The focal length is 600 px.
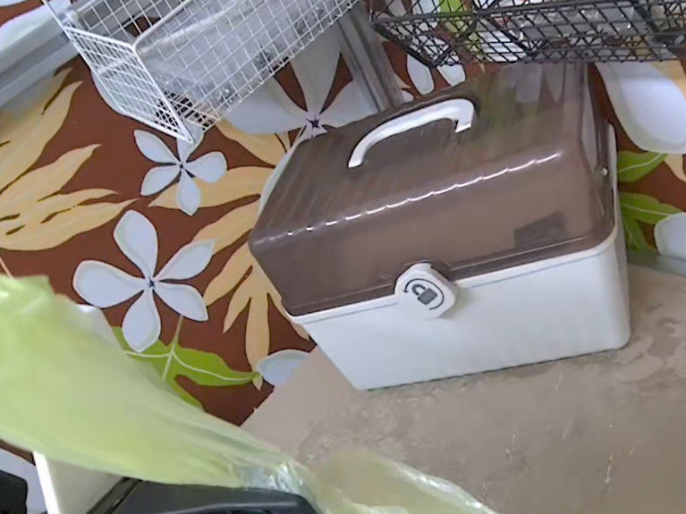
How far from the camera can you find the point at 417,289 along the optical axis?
0.524 m

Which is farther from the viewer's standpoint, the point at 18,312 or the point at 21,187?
the point at 21,187

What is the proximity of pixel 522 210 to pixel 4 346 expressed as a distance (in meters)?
0.377

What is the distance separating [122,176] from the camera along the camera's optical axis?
69.5 centimetres

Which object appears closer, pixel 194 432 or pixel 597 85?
pixel 194 432

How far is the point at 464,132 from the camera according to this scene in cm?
52.0

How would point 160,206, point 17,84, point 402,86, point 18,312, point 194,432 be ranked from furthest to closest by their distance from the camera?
point 402,86 > point 160,206 > point 17,84 > point 194,432 > point 18,312

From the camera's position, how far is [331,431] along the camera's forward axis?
0.663 meters

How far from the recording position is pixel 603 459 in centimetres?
46.7

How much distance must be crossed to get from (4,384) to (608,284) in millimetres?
448

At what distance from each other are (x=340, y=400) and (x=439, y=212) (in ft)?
0.958

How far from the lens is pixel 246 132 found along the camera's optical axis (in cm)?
76.2

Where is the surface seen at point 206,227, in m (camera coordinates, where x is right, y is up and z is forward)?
(-0.154, 0.027, 0.755)

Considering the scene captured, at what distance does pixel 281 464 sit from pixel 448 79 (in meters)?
0.599

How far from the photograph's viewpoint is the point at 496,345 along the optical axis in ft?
1.861

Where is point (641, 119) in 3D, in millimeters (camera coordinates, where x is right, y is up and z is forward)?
(282, 120, 553)

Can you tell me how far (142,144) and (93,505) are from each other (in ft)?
1.639

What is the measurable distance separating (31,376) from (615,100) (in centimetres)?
54.5

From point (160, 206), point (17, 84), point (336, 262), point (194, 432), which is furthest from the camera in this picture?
point (160, 206)

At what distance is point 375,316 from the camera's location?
0.579 m

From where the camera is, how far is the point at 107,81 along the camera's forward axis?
2.046 ft

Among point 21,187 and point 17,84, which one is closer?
point 17,84

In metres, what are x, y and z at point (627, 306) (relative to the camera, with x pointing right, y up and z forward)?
(0.263, -0.042, 0.523)
